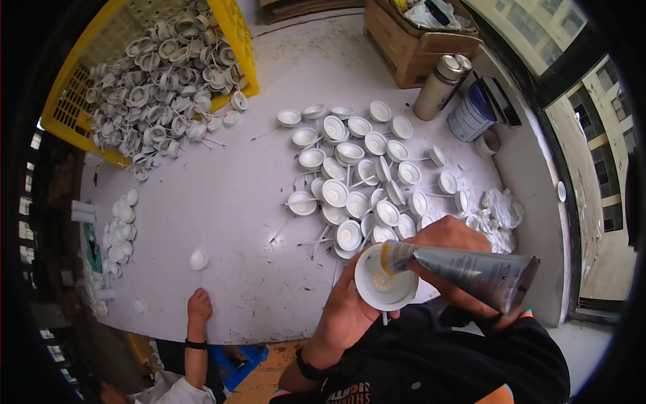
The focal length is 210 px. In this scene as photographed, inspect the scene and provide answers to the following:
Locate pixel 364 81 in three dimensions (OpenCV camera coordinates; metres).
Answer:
(0.131, -0.410, 0.635)

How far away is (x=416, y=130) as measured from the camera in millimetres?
589

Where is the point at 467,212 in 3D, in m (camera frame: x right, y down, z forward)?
(0.429, 0.042, 0.530)

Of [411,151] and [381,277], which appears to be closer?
[381,277]

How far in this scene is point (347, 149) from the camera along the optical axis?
1.752 feet

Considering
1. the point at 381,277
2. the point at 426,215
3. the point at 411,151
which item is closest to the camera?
the point at 381,277

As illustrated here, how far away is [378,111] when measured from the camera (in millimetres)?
577

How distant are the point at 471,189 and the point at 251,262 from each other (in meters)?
0.714

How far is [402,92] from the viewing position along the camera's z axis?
618 millimetres

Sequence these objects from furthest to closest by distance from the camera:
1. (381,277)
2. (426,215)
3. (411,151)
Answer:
(411,151), (426,215), (381,277)

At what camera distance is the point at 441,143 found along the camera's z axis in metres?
0.580

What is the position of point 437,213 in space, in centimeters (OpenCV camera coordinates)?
(32.4, 4.4, 54.6)

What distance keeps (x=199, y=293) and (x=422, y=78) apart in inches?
38.54

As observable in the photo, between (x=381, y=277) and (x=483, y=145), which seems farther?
(x=483, y=145)

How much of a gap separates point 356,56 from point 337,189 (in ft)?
1.804

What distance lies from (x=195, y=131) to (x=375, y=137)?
584 mm

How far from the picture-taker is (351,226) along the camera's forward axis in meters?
0.492

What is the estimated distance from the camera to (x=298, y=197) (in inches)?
20.71

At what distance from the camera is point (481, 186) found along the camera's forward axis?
0.553 meters

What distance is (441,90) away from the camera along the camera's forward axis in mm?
439

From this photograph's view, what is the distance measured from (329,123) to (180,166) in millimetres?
545

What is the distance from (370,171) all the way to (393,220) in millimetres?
150
